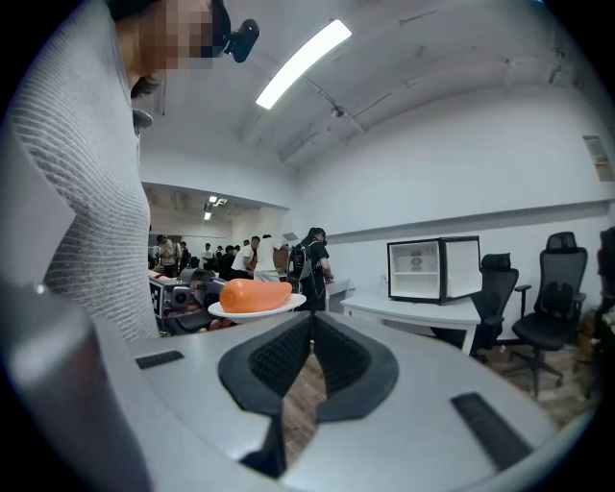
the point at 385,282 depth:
56.2 in
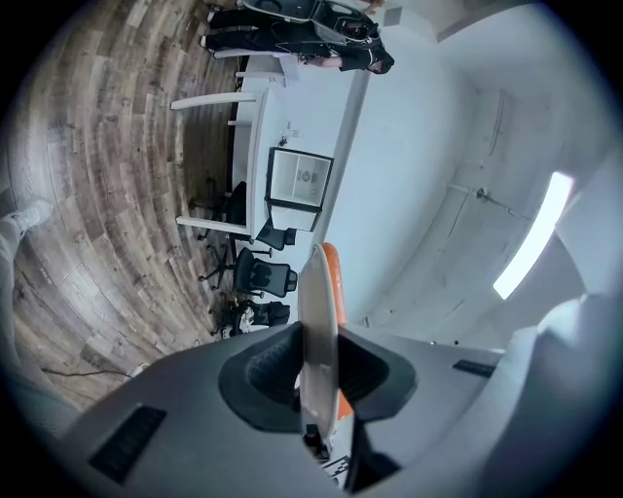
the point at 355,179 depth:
63.3 in
